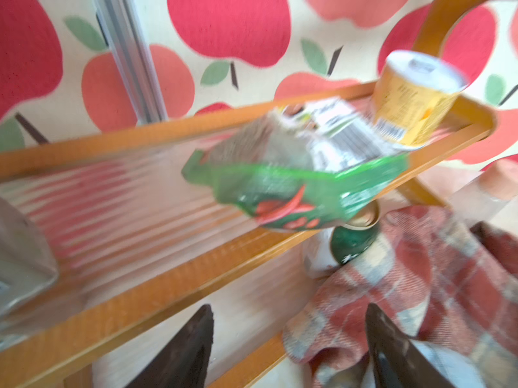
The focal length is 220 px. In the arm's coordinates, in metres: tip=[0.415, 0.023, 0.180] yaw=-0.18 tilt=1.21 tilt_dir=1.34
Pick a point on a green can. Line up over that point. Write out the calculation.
Green can: at (353, 235)
Where the gripper would land: (267, 359)
Gap right in the image ≈ 0.061 m
Gap up in the image ≈ 0.071 m
Image right, in the arm's axes = (cos(yaw), sin(yaw)) = (cos(-0.18), sin(-0.18)) = (0.984, -0.179)
Image up, in the arm's axes = (-sin(yaw), cos(yaw)) = (0.179, 0.984)
Move = gap right × image right + gap up × image up = 0.061 × (0.984, -0.179) + 0.071 × (0.179, 0.984) = (0.073, 0.059) m
Goal = tip + move = (0.415, 0.023) + (0.073, 0.059) = (0.488, 0.082) m
Distance to move = √(0.073² + 0.059²) = 0.094 m
Lined up before the move (within 0.02 m)? 0.094 ≥ 0.02, so no
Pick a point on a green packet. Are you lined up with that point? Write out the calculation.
Green packet: at (285, 181)
Where the gripper would land: (267, 359)
Gap right in the image ≈ -0.008 m, ignoring height (the point only appears right of the landing spot because of the viewpoint)
Gap up in the image ≈ 0.035 m
Image right, in the arm's axes = (cos(yaw), sin(yaw)) = (cos(-0.18), sin(-0.18)) = (0.984, -0.179)
Image up, in the arm's axes = (-sin(yaw), cos(yaw)) = (0.179, 0.984)
Move = gap right × image right + gap up × image up = -0.008 × (0.984, -0.179) + 0.035 × (0.179, 0.984) = (-0.002, 0.036) m
Goal = tip + move = (0.415, 0.023) + (-0.002, 0.036) = (0.413, 0.059) m
Distance to move = √((-0.002)² + 0.036²) = 0.036 m
Lined up (within 0.02 m)? 0.036 ≥ 0.02, so no
